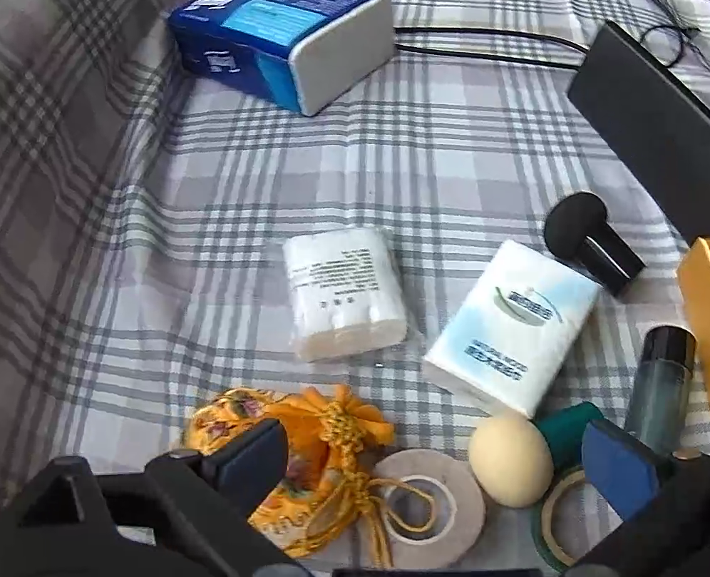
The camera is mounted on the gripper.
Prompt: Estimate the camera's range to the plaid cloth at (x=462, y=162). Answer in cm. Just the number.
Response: 31.8

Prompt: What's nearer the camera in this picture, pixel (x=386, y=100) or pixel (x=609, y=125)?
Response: pixel (x=609, y=125)

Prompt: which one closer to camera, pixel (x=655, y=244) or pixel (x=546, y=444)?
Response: pixel (x=546, y=444)

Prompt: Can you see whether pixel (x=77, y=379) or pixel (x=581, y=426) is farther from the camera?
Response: pixel (x=77, y=379)

